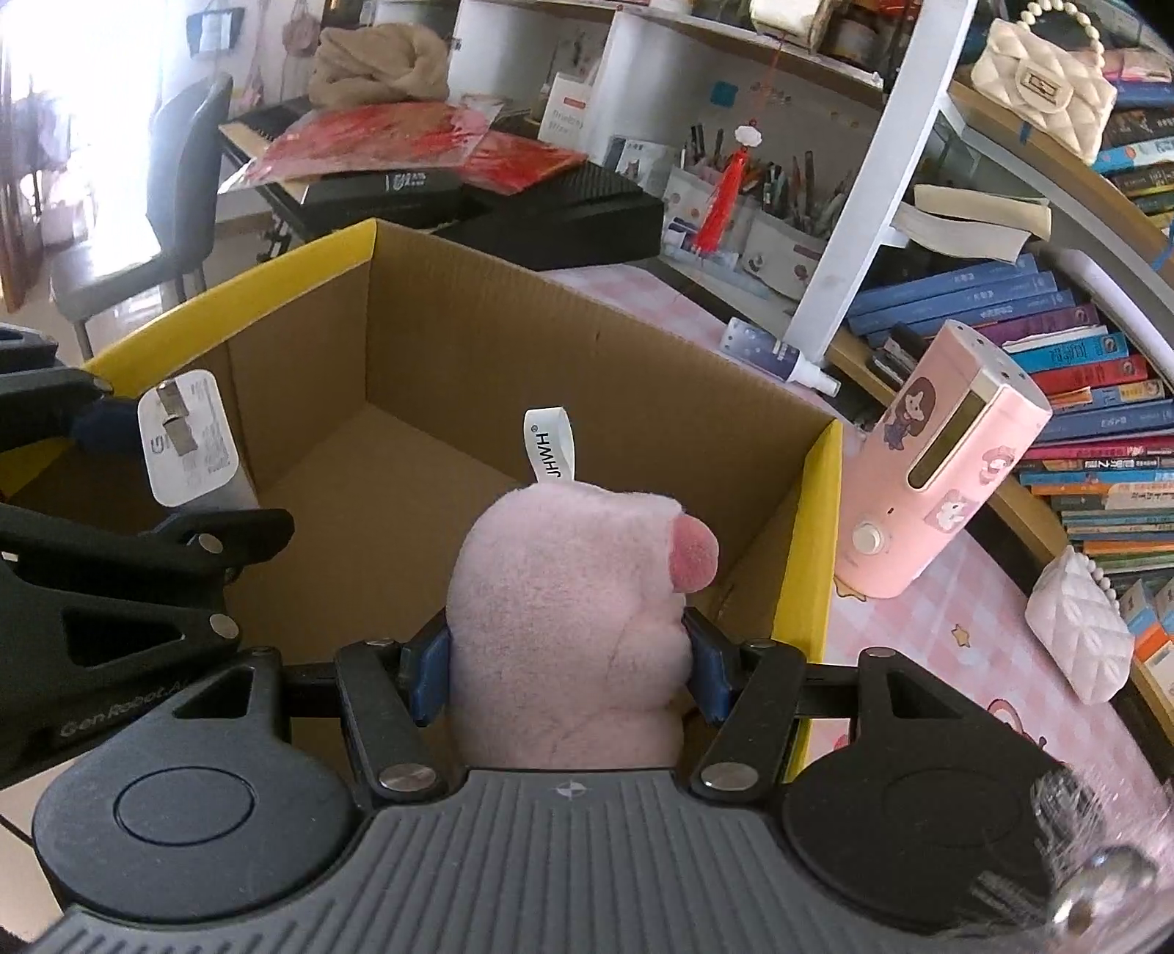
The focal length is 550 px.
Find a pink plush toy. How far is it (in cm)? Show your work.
Position in the image: (573, 586)
Edge pixels: (446, 611), (690, 651)
Size in the image = √((690 − 446)² + (651 − 611)²) = 247 px
True size ≈ 5.4 cm
Depth = focal length × true size ÷ size in the image = 550 × 5.4 ÷ 247 = 12.0 cm
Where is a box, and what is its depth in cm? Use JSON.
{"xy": [588, 360], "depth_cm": 23.1}
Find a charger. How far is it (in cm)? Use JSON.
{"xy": [190, 440], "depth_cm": 12.1}
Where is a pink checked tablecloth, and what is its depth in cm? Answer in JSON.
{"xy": [946, 624], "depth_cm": 30.1}
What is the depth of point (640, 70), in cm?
58.0
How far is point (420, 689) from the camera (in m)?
0.094
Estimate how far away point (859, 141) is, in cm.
54.8
